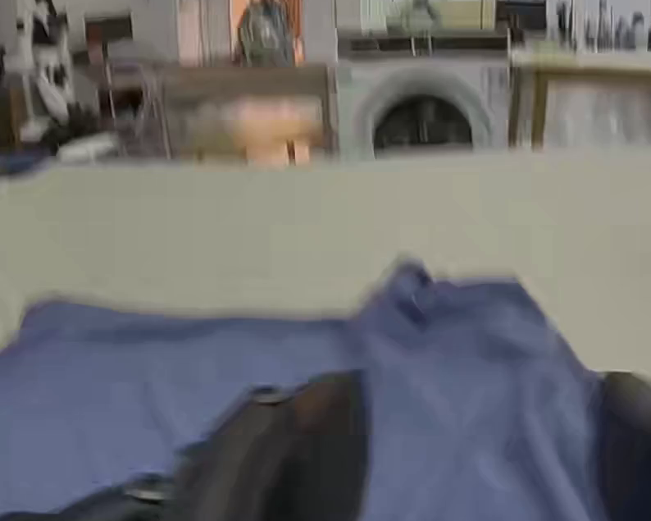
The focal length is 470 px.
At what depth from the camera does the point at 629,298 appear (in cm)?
45.8

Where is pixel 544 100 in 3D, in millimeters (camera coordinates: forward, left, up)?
(1414, -743, 550)

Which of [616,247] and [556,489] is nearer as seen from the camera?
[556,489]

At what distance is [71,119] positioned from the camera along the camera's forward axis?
3611 millimetres

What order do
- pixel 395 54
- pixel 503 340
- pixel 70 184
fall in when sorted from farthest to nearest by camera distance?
1. pixel 395 54
2. pixel 70 184
3. pixel 503 340

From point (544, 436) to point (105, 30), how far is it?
240.66 inches

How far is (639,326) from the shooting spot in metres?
0.41

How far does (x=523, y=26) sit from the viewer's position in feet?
22.39

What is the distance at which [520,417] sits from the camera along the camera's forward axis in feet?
1.09

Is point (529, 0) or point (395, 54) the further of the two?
point (529, 0)

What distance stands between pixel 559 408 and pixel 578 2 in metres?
8.61

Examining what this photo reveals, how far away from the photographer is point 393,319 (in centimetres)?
45.5

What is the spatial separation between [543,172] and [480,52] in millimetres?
696

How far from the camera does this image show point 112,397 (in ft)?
1.45

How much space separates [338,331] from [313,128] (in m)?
1.62

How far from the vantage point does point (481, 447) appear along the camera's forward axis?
327 mm

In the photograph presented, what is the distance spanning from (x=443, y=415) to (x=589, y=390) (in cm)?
12.3

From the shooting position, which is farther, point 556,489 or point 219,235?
point 219,235

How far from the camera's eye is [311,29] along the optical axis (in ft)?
19.82

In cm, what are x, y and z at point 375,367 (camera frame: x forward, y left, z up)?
(42.8, -4.3, -9.9)

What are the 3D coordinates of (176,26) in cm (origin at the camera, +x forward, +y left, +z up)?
(568.7, 219.1, 294.9)

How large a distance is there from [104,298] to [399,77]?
46.72 inches

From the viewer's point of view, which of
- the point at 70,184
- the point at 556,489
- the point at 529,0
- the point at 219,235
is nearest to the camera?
the point at 556,489
